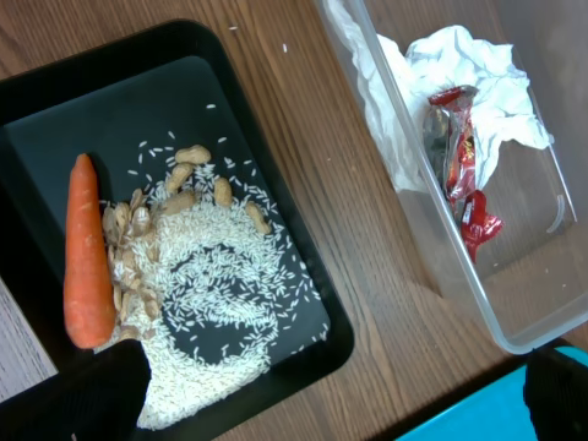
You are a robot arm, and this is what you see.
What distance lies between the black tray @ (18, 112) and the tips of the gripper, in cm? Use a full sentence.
Measured at the fingertips, my distance to the black tray @ (18, 112) is 29.9 cm.
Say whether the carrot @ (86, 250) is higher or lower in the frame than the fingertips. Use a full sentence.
In the frame, the carrot @ (86, 250) appears higher than the fingertips.
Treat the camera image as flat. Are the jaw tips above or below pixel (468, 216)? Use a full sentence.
The jaw tips appear below pixel (468, 216) in the camera image.
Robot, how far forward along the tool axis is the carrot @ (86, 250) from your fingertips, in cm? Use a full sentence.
Moving straight along its axis, the tool tip reaches the level of the carrot @ (86, 250) after 16.2 cm.
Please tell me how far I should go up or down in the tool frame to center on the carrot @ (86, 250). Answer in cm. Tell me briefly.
Go 6.4 cm down.
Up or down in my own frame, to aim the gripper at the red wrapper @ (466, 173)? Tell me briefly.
Move the gripper down.
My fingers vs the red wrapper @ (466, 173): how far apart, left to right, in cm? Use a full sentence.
The TCP must translate sideways to align with the red wrapper @ (466, 173), by 9.6 cm to the right.
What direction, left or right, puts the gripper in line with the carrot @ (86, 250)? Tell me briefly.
The carrot @ (86, 250) is positioned to the gripper's left.
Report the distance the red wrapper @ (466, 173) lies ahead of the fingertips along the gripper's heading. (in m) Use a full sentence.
Only counting the approach direction, the red wrapper @ (466, 173) is forward of the fingertip plane by 0.214 m.
